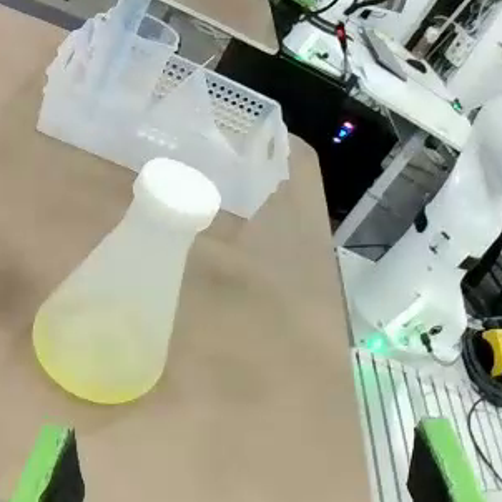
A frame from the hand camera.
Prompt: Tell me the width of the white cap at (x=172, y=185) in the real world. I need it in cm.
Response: 5.1 centimeters.

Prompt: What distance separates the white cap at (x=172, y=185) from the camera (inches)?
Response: 13.6 inches.

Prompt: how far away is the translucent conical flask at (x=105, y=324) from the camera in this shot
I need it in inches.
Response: 15.0 inches.

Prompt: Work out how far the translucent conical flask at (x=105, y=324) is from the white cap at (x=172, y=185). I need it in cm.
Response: 10.3 centimeters.

